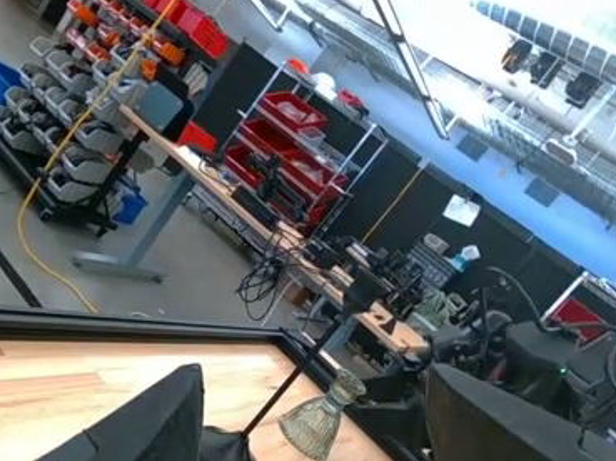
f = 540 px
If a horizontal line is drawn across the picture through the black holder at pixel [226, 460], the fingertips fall above it.
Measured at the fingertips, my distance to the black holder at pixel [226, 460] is 14.5 in.
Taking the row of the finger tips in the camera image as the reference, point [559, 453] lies below it.
